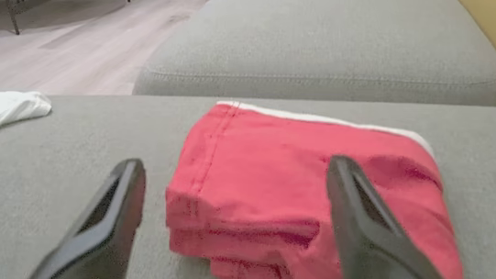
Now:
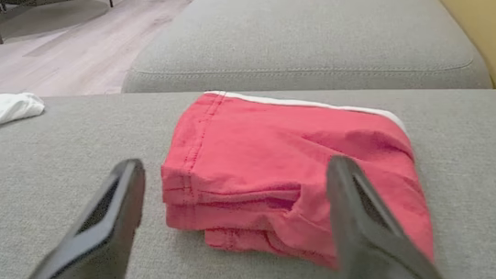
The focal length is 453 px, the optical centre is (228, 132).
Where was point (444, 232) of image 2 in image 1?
[473, 273]
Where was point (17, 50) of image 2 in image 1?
[33, 42]
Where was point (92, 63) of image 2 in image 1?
[106, 58]
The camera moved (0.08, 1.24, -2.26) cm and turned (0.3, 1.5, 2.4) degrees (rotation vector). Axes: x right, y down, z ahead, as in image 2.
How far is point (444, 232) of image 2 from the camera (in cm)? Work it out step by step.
In image 1: (473, 273)
Lens distortion: small
Without the rotation = (473, 273) rotated by (-0.3, -1.5, -2.4) degrees = (464, 264)
Disparity in y = 264 − 232 = 32 px
Pixels from centre = 264 − 132 = 132 px
Depth = (focal length × move down − pixels from centre × move ahead) / disparity = (453 × 1.24 − 132 × (-2.26)) / 32 = (561.72 − (-298.32)) / 32 = 860.04 / 32 = 26.9 cm
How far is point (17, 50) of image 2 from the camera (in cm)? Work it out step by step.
In image 1: (33, 42)
Lens distortion: small
Without the rotation = (33, 42) rotated by (-0.3, -1.5, -2.4) degrees = (15, 52)
Disparity in x = 15 − 17 = -2 px, too small to triangulate
Depth ≈ 207.3 cm
